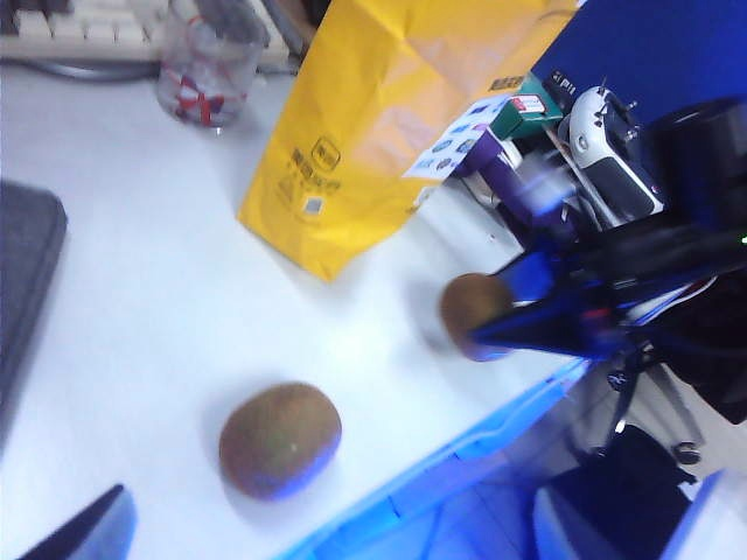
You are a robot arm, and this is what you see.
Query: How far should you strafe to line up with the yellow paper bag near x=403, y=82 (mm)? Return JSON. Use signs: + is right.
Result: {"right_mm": 18}
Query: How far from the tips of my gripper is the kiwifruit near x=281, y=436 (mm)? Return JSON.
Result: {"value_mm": 199}
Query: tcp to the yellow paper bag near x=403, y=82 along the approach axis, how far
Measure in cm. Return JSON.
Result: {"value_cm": 25.5}
